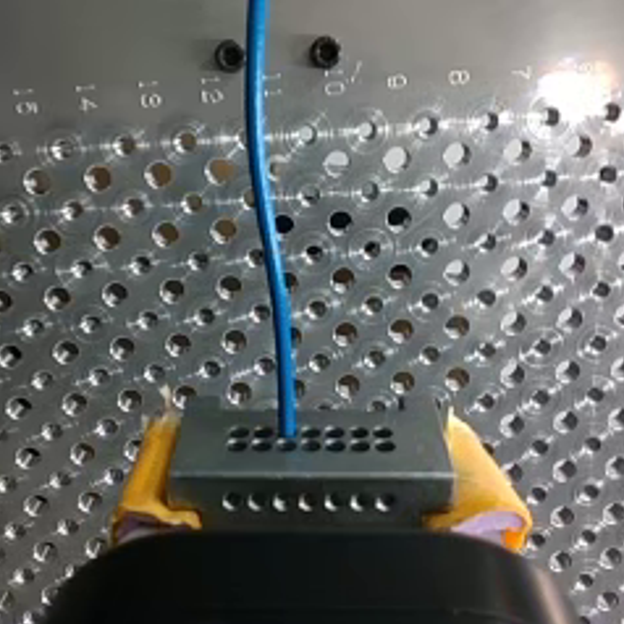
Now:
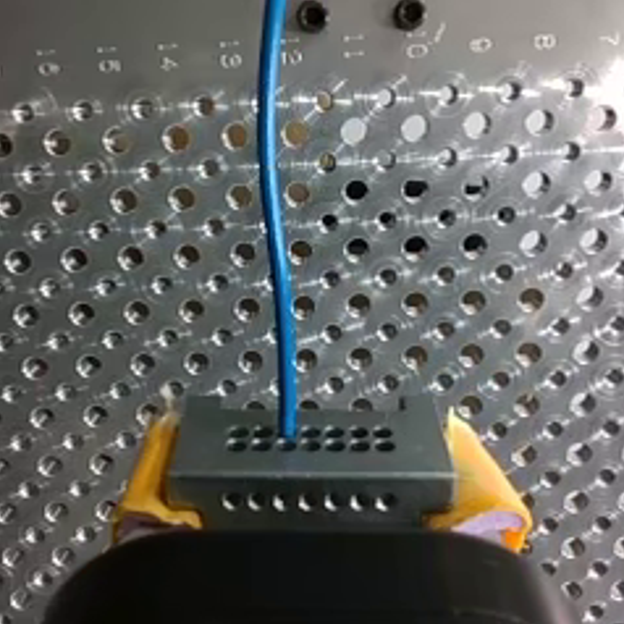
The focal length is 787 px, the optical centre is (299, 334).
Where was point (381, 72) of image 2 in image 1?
[300, 109]
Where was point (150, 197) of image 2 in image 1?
[74, 237]
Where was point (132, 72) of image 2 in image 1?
[50, 113]
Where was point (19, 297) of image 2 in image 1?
out of view
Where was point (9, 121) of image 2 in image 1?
out of view
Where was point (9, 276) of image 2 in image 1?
out of view
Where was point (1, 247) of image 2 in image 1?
out of view
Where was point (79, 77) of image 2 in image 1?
out of view
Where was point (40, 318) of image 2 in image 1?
out of view
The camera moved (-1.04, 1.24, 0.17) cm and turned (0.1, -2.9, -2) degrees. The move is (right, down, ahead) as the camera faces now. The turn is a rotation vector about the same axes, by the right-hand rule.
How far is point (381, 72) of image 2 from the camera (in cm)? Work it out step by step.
Match in image 1: (300, 109)
Lens distortion: small
Without the rotation = (300, 109) rotated by (-0.1, 2.9, 2) degrees = (348, 111)
Parallax in y = 111 - 72 = 39 px
Pixels from centre = 111 - 334 = -223 px
Depth = (focal length * move down - pixels from centre * move ahead) / parallax = (787 * 1.24 - (-223) * 0.17) / 39 = (975.88 - (-37.91)) / 39 = 1013.79 / 39 = 26.0 cm
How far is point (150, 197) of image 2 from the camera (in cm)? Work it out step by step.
Match in image 1: (74, 237)
Lens distortion: small
Without the rotation = (74, 237) rotated by (-0.1, 2.9, 2) degrees = (120, 233)
Parallax in y = 233 - 197 = 36 px
Pixels from centre = 233 - 334 = -101 px
Depth = (focal length * move down - pixels from centre * move ahead) / parallax = (787 * 1.24 - (-101) * 0.17) / 36 = (975.88 - (-17.17)) / 36 = 993.05 / 36 = 27.6 cm
